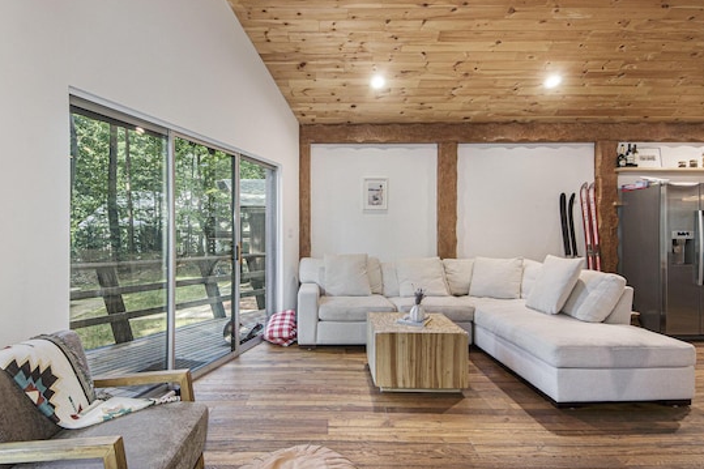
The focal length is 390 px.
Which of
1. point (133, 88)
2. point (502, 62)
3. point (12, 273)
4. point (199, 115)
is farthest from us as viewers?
point (502, 62)

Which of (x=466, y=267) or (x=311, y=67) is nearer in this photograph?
(x=311, y=67)

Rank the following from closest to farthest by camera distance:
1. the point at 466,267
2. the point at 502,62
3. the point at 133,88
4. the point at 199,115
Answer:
1. the point at 133,88
2. the point at 199,115
3. the point at 502,62
4. the point at 466,267

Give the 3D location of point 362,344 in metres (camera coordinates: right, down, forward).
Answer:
(0.10, 1.16, 4.16)

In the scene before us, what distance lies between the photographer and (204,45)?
3.05m

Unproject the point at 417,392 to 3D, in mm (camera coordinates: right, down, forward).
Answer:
(495, 1223, 3090)

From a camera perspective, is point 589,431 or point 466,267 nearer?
point 589,431

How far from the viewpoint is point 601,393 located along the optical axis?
2.84 m

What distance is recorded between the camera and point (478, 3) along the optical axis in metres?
3.36

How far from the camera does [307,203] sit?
525 centimetres

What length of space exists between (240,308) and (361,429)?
1914mm

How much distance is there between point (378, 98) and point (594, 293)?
3.00 metres

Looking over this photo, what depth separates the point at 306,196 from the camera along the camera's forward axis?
525 cm

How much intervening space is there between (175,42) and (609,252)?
542 centimetres

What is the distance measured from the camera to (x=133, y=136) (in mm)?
2502

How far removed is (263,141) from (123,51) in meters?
1.96

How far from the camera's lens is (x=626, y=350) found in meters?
2.85

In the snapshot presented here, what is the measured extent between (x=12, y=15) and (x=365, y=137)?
13.0 ft

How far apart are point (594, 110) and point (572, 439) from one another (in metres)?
4.09

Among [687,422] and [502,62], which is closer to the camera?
[687,422]

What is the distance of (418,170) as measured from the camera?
5.31 m

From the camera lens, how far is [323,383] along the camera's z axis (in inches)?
125

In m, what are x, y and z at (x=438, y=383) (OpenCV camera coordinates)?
(0.63, 1.11, 2.99)
